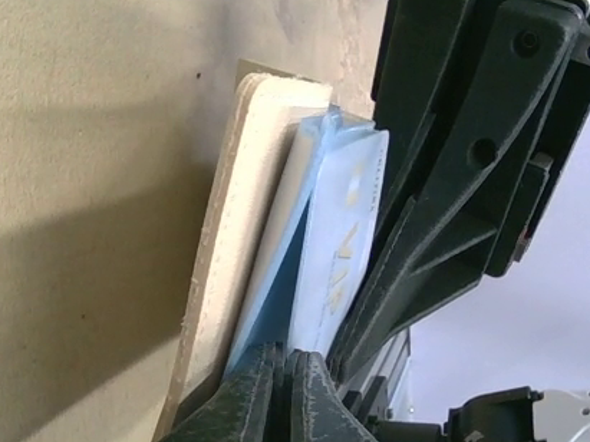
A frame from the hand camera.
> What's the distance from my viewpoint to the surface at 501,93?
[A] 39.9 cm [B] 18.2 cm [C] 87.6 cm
[B] 18.2 cm
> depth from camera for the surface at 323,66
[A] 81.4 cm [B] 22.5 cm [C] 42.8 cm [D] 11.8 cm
[C] 42.8 cm
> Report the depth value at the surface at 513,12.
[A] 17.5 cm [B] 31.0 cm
[A] 17.5 cm
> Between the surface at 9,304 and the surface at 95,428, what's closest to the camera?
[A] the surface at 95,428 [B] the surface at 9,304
[B] the surface at 9,304
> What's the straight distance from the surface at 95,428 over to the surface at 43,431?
2.2 cm
